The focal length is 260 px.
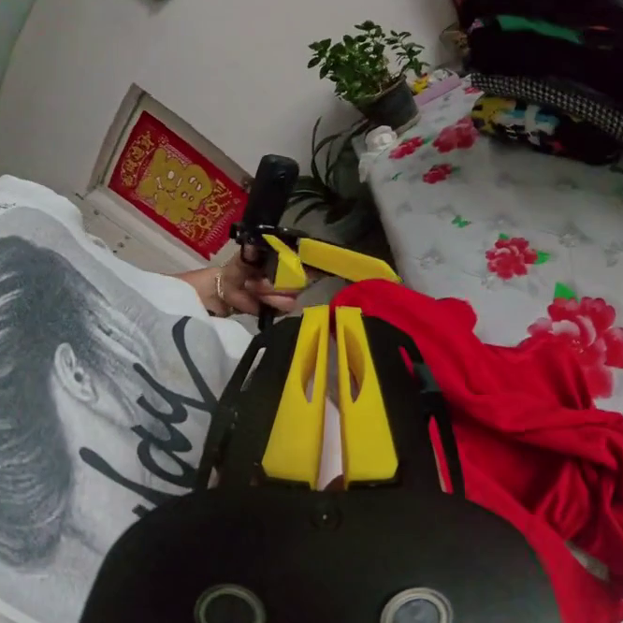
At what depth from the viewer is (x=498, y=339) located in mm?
263

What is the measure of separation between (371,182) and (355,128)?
610 mm

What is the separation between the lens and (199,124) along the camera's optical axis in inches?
43.70

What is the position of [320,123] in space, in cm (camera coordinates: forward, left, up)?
(111.1, -4.0, 92.1)

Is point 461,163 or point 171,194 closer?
point 461,163

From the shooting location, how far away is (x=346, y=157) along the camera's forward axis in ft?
3.762

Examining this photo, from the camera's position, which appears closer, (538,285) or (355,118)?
(538,285)

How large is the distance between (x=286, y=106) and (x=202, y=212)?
0.956m

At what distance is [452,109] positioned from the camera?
0.635m

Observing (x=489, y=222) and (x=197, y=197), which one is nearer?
(x=489, y=222)

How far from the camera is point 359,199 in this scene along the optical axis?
123.9 centimetres

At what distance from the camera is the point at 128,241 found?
5.460 ft

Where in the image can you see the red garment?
(558, 436)

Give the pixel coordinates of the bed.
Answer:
(615, 221)

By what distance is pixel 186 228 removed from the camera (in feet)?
5.869

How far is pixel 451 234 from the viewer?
39.9 cm

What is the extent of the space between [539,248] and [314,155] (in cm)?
109.4

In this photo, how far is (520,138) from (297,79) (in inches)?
42.68

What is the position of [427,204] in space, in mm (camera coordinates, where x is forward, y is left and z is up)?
(481, -236, 219)
